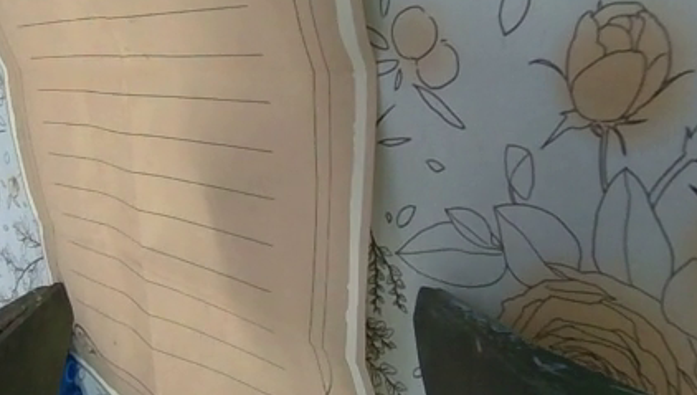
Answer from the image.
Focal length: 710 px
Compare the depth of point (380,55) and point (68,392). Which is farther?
Point (68,392).
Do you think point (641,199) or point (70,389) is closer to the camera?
Point (641,199).
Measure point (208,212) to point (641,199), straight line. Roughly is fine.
About 12 centimeters.
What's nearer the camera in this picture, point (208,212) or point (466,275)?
Point (466,275).
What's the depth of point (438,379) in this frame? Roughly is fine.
About 13 centimeters.
